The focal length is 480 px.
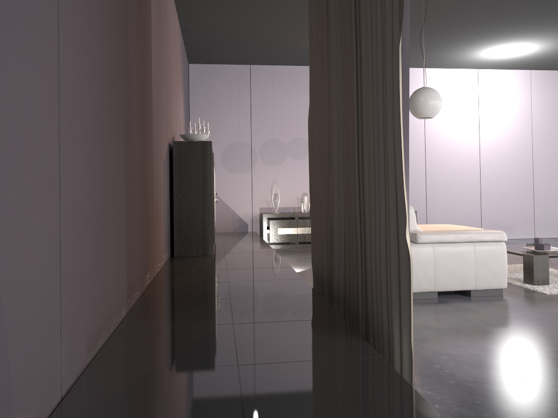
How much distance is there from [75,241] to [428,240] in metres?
2.99

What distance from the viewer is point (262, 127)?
7978 millimetres

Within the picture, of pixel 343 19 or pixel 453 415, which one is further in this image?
pixel 343 19

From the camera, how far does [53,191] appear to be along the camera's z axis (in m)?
1.33

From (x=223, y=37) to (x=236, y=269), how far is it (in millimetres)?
3929

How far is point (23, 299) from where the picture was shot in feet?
3.64

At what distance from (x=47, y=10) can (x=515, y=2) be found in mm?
5586

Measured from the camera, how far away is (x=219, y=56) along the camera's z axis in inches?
293

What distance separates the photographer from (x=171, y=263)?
4014 millimetres

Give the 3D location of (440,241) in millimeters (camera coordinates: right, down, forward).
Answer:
(1295, 453, 3882)

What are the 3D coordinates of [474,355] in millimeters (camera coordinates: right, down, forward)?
(1032, 900, 2544)

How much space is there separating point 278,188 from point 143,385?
6.57 m

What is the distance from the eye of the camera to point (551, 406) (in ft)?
6.35

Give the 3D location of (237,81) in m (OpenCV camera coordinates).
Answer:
(-0.68, -1.70, 7.94)

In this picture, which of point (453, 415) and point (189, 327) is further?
point (189, 327)

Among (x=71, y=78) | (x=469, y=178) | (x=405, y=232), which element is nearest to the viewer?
(x=71, y=78)

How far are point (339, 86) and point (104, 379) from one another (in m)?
1.99

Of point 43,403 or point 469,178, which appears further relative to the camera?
point 469,178

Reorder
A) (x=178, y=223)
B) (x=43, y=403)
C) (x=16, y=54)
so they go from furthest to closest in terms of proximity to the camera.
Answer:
(x=178, y=223) > (x=43, y=403) > (x=16, y=54)

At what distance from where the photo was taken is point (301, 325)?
2.09 meters

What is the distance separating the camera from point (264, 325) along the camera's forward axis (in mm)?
2088

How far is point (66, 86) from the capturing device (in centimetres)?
145

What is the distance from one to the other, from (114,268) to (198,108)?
6.01m
